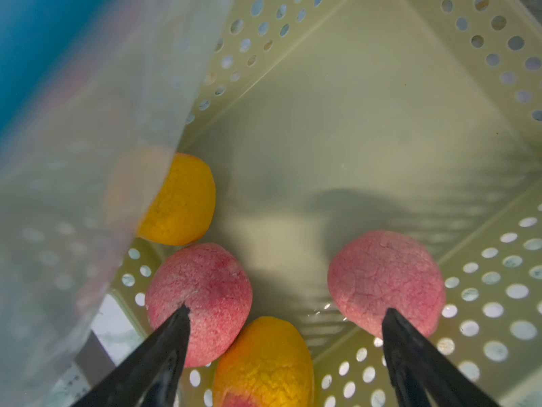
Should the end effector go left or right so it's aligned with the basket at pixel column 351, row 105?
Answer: right
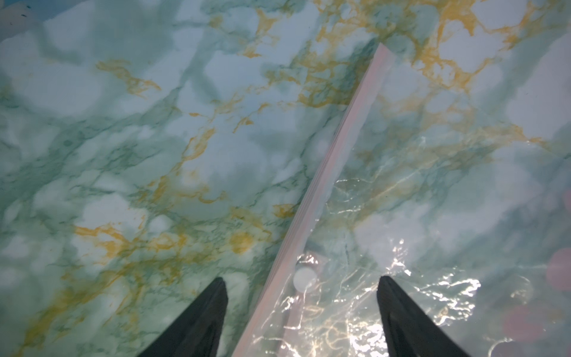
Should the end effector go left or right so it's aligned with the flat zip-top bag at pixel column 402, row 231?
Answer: right
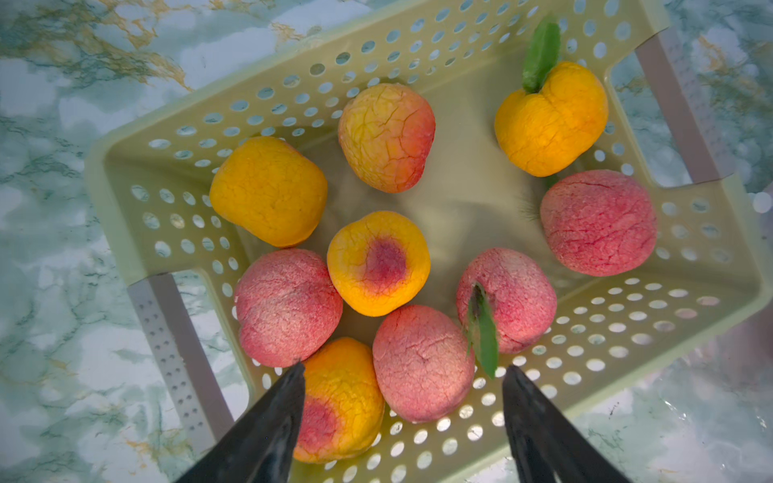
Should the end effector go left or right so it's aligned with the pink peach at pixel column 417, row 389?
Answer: right
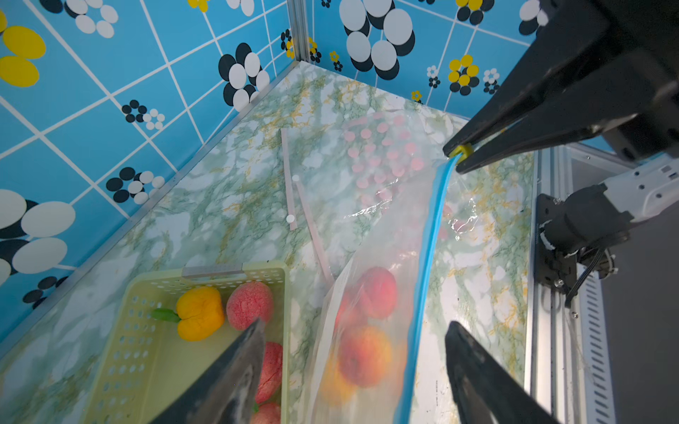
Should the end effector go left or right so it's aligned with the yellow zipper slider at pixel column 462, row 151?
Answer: right
